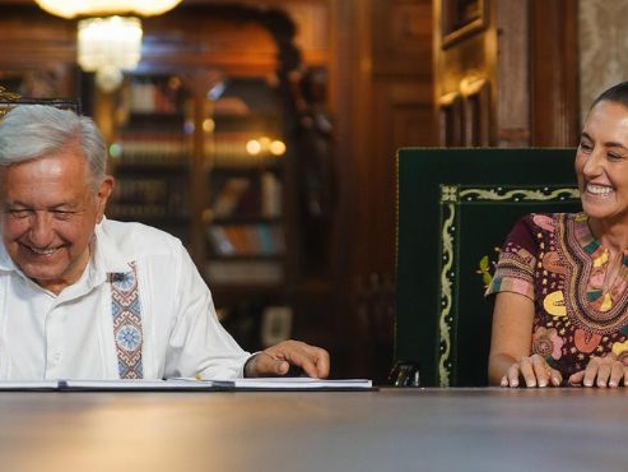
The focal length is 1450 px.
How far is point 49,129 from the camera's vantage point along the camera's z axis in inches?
93.0

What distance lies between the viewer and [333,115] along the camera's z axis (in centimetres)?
752

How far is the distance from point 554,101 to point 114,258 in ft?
6.94

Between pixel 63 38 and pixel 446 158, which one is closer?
pixel 446 158

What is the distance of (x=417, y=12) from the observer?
729cm

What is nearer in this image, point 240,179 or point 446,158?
point 446,158

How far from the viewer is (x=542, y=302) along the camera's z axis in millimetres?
2790

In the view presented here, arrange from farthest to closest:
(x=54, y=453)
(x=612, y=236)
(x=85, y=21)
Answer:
(x=85, y=21) > (x=612, y=236) > (x=54, y=453)

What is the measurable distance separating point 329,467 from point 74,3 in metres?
4.62

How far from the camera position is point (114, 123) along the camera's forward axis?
787 centimetres

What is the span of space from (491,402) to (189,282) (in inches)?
35.7

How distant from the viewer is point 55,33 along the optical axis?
7592mm

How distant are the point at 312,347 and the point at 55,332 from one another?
46cm

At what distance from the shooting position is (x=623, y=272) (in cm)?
278

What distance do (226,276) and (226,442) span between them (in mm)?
6588

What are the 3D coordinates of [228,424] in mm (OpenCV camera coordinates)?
(-83, 182, 1396)

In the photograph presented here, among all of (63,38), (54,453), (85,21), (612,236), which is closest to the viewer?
(54,453)

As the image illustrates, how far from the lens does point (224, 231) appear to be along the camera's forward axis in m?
7.92

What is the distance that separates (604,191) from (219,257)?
519cm

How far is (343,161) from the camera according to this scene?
7.49m

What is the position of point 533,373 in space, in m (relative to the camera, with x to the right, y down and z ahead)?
(0.35, 0.22, 2.30)

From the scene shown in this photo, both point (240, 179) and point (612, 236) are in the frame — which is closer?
point (612, 236)

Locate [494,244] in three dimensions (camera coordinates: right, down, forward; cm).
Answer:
(39, 2, 316)
